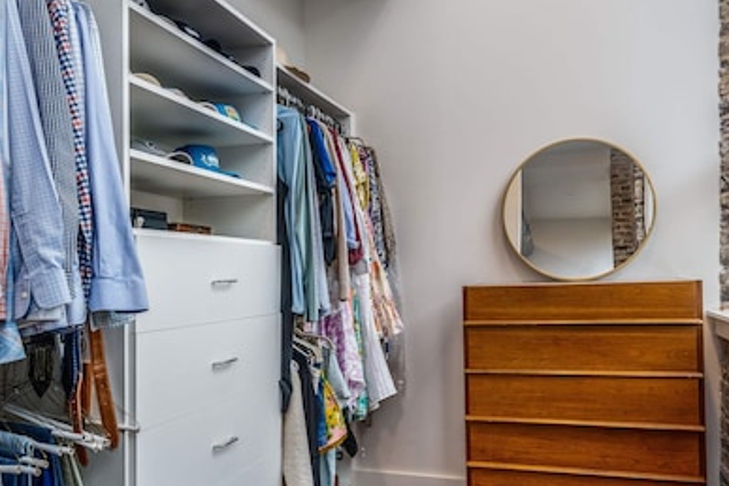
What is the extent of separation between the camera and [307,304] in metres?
2.05

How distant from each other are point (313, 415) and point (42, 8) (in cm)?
143

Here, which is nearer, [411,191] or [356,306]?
[356,306]

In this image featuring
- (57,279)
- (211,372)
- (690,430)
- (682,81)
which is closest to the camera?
(57,279)

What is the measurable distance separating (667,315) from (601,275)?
44 centimetres

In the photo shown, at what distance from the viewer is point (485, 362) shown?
7.66ft

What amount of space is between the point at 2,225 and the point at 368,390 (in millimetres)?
1655

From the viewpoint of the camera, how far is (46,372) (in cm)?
138

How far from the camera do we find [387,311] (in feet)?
8.44

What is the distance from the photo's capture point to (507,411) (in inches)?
89.7

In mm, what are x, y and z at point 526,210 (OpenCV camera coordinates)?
(721, -140, 2677)

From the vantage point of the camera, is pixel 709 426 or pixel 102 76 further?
pixel 709 426

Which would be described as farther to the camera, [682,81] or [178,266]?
[682,81]

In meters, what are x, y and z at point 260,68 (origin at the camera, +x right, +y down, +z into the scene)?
(-0.34, -0.57, 2.09)

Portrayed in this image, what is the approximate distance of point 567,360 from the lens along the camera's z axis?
2226mm

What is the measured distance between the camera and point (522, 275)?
105 inches

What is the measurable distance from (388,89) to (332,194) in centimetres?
97

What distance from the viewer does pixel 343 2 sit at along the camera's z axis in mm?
3076

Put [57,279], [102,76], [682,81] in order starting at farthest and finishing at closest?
[682,81], [102,76], [57,279]

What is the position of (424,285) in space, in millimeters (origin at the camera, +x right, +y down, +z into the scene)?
(287, 205, 2830)

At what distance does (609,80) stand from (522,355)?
1260 mm

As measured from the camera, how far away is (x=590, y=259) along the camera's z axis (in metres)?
2.55

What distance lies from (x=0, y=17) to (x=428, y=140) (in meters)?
2.02
